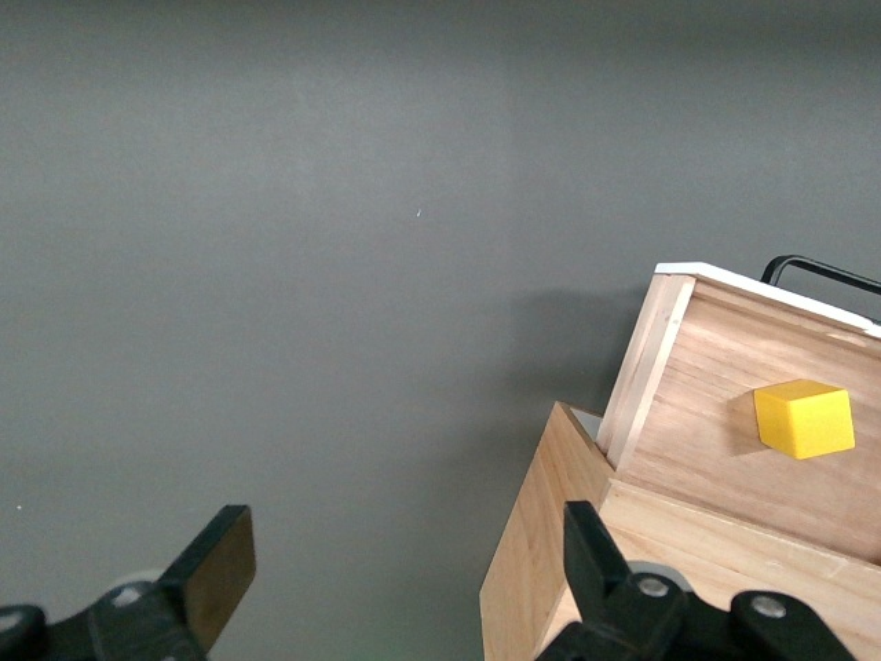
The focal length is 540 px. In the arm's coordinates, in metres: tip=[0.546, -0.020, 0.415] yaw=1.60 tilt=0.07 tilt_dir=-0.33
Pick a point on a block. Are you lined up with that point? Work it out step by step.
Block: pixel (801, 417)
Where the gripper would land: (444, 335)
Error right in the image ≈ 0.291 m
Error up in the image ≈ -0.049 m
Image right, in the arm's axes = (cos(yaw), sin(yaw)) = (cos(1.60), sin(1.60)) = (-0.029, 1.000)
Image up, in the arm's axes = (-sin(yaw), cos(yaw)) = (-1.000, -0.029)
Move = error right · image right + error up · image up = 0.291 · (-0.029, 1.000) + (-0.049) · (-1.000, -0.029) = (0.041, 0.292) m
Goal = tip + move = (0.546, -0.020) + (0.041, 0.292) = (0.587, 0.272) m
Distance to move = √(0.041² + 0.292²) = 0.295 m
Lined up (within 0.02 m)? 0.295 ≥ 0.02, so no
